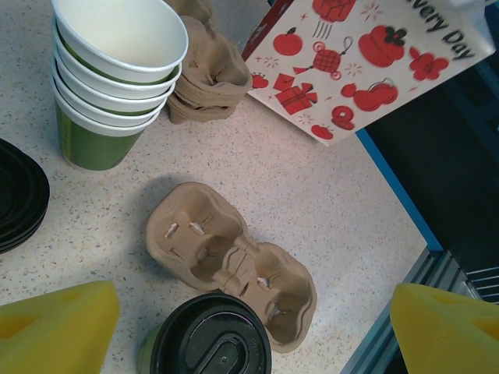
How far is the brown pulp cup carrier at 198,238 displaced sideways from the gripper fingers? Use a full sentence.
Compared with the fingertips, the brown pulp cup carrier at 198,238 sits off to the side by 6.5 cm left.
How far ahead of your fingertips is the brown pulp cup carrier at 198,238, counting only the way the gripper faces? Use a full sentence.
The forward offset of the brown pulp cup carrier at 198,238 from the gripper's fingertips along the tool axis is 22.2 cm.
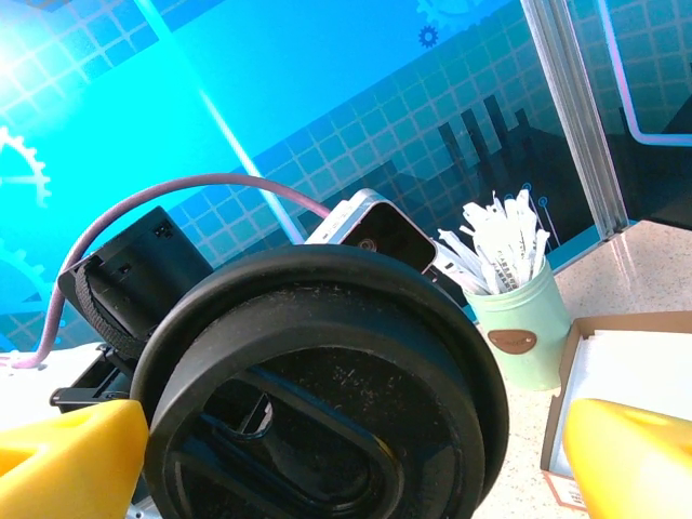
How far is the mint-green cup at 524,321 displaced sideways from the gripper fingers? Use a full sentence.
Compared with the fingertips, the mint-green cup at 524,321 sits off to the side by 20.2 cm right.
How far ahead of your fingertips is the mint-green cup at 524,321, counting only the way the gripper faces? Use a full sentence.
The forward offset of the mint-green cup at 524,321 from the gripper's fingertips along the tool axis is 34.2 cm.
